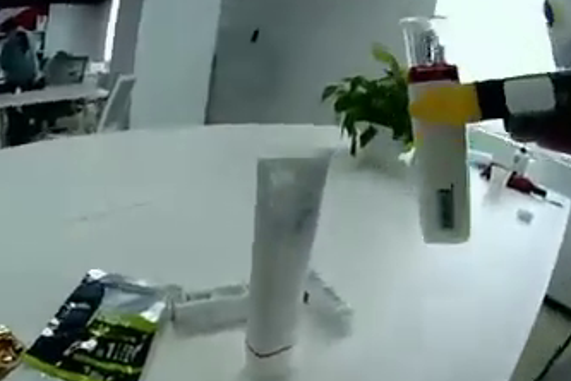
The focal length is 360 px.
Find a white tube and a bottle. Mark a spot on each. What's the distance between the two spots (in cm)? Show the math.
White tube: at (288, 182), depth ≈ 22.3 cm
Bottle: at (438, 143), depth ≈ 23.4 cm
Gap in the image plane ≈ 10.5 cm
Depth gap = 23.4 - 22.3 = 1.1 cm
Total distance = sqrt(gap in the image plane^2 + depth gap^2) = sqrt(10.5^2 + 1.1^2) = 10.6 cm
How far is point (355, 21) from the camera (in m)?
2.541
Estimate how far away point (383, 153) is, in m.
1.037
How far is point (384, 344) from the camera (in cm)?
37.0
